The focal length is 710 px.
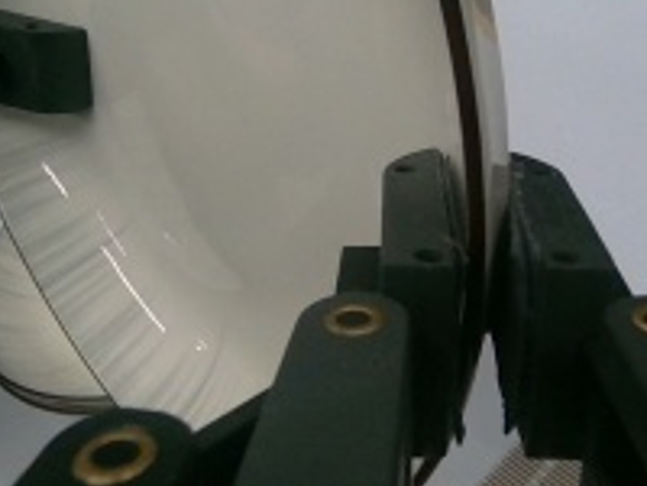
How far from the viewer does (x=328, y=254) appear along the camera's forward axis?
0.489ft

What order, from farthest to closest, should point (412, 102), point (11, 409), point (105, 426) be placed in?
point (11, 409) → point (412, 102) → point (105, 426)

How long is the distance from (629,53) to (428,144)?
0.30 m

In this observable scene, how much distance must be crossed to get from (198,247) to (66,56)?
0.06 metres

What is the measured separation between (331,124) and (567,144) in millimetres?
219

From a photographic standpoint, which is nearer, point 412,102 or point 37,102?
point 412,102

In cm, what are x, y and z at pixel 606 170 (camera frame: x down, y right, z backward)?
(-3.2, 12.7, -30.1)

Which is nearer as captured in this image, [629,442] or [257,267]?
[629,442]

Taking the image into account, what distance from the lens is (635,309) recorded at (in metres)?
0.07

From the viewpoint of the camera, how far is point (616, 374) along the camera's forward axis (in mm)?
64

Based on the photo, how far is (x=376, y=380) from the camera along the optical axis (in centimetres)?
6.2

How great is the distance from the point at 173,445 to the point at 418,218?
3.9cm

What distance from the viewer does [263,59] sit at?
0.15m

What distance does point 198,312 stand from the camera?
18.3cm

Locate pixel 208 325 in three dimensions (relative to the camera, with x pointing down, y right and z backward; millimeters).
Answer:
(20, -28, -181)

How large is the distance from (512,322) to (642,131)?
0.891ft

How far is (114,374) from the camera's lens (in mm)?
194

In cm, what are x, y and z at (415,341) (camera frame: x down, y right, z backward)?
(1.1, 1.0, -7.6)

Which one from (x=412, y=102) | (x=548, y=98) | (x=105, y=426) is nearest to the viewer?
(x=105, y=426)

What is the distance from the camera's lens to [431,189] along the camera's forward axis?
0.09 meters

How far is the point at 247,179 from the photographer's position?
16.6 cm

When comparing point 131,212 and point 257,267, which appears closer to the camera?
point 257,267
